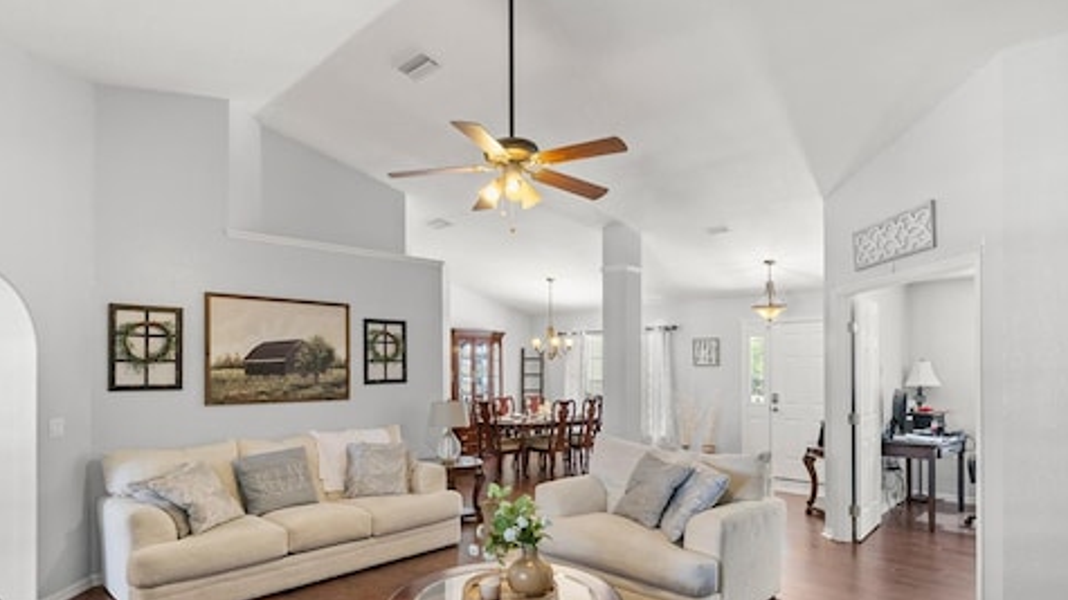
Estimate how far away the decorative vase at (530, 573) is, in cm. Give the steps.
Opposite edges: (530, 547), (530, 598)
True span ≈ 21.1 cm
Apparent span = 598 - 547 = 51 px
Focal length ≈ 650 px
Distance = focal length × true span / apparent span = 650 × 21.1 / 51 = 268.9 cm
